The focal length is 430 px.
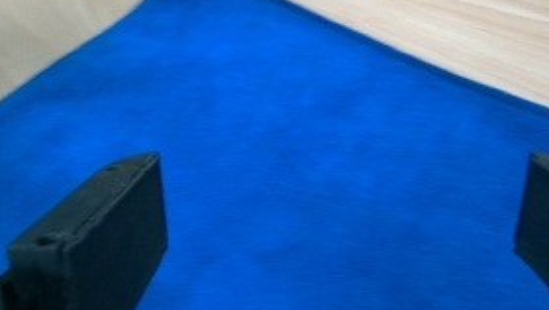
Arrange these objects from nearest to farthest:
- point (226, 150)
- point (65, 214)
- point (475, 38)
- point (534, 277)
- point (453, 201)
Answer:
point (65, 214)
point (534, 277)
point (453, 201)
point (226, 150)
point (475, 38)

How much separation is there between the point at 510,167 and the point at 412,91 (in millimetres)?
59

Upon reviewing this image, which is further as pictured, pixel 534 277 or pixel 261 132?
pixel 261 132

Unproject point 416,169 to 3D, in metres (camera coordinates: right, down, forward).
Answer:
(0.063, 0.006, 0.185)

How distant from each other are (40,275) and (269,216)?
0.404 ft

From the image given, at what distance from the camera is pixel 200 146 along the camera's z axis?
0.21m

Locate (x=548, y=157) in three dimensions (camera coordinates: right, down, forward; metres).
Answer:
(0.058, 0.001, 0.087)

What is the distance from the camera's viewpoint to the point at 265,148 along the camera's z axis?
202 mm

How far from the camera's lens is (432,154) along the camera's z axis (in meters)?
0.19

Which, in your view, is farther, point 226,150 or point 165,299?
point 226,150

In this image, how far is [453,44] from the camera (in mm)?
226

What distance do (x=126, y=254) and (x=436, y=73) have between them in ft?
0.59

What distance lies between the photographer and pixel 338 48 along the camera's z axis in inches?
9.13

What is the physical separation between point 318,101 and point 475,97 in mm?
77

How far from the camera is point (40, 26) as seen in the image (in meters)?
0.28

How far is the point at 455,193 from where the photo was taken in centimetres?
17.6

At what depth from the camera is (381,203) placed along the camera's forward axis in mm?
178
